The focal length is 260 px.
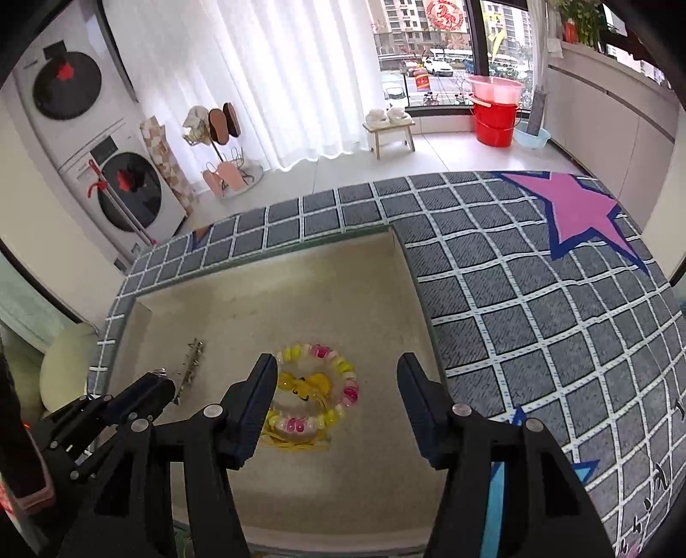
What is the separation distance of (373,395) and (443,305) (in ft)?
0.273

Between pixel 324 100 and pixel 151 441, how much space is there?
1699 mm

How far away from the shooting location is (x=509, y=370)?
142 millimetres

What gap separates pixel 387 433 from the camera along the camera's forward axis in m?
0.140

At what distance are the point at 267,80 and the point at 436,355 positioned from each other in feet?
5.524

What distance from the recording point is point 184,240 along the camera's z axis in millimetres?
331

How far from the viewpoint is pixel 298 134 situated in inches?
57.29

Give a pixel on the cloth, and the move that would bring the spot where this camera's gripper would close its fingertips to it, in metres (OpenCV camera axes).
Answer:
[535, 301], offset (0.154, -0.030, 0.033)

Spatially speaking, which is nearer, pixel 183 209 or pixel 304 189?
pixel 304 189

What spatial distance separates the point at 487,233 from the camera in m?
0.210

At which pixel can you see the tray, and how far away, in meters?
(411, 275), 0.168 meters

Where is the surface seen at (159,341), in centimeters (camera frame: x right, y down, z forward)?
(-18.4, 5.0, 22.8)

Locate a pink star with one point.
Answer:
[574, 210]

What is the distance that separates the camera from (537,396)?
125mm

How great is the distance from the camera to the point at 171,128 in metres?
1.291

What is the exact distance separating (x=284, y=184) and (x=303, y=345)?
1.512 m

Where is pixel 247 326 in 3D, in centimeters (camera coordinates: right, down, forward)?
(-7.4, 2.7, 21.1)

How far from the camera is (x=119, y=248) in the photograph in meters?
1.026

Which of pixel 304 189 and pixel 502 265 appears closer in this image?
pixel 502 265
